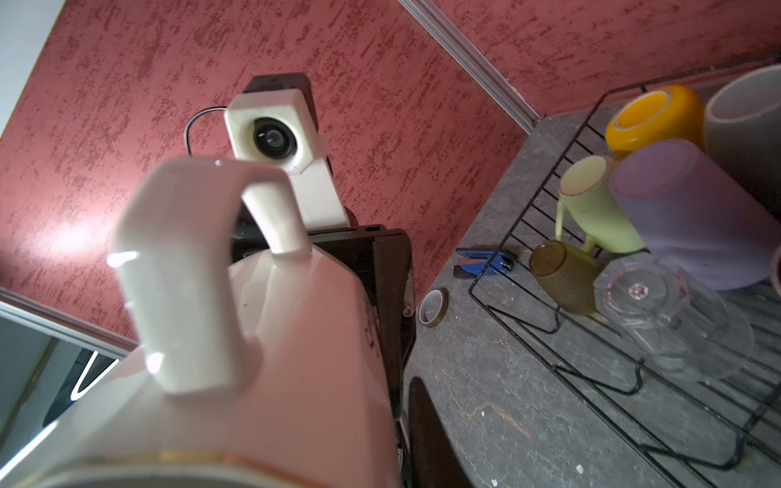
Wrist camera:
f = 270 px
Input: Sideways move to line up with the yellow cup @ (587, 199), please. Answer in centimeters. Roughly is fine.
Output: About 23 cm to the right.
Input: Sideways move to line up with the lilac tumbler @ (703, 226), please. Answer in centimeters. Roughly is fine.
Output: About 26 cm to the right.
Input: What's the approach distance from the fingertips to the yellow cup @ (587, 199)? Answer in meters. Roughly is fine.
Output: The yellow cup @ (587, 199): 0.24 m.
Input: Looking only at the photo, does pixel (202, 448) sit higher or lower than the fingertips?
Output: Pixel (202, 448) is lower in the photo.
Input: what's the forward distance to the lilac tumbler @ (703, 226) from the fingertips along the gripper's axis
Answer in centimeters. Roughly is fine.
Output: 14 cm ahead.
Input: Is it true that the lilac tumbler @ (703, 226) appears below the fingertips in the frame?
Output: No.
